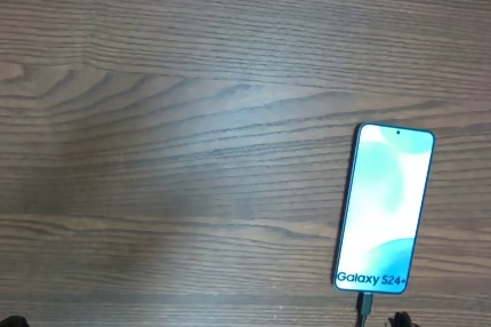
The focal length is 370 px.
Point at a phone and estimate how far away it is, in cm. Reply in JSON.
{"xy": [385, 206], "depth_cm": 34.4}
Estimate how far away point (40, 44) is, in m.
0.298
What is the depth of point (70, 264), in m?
0.328
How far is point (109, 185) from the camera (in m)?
0.321
